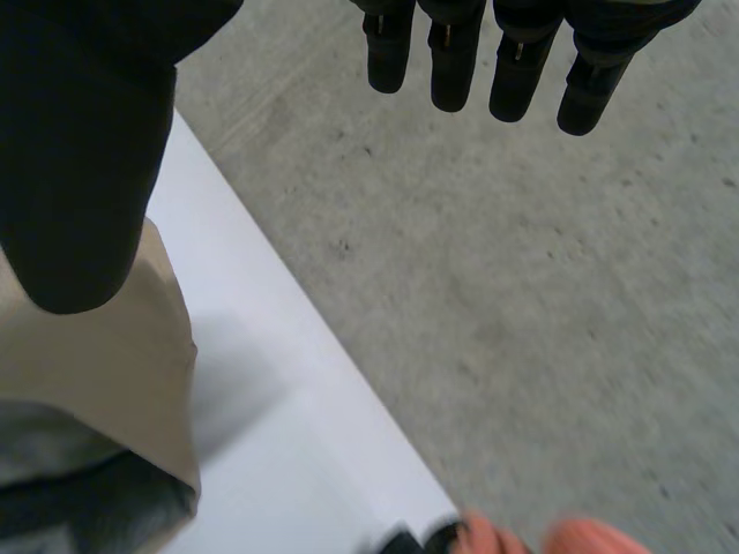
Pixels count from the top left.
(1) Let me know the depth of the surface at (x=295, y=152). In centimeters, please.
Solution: 56.5 cm
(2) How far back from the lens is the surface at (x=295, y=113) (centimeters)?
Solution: 56.1 cm
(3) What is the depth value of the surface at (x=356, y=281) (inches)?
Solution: 22.0 in
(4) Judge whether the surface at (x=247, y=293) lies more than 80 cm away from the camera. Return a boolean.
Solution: false
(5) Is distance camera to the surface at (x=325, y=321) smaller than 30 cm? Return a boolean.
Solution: false
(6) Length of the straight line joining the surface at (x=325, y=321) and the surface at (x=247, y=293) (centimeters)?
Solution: 15.3 cm
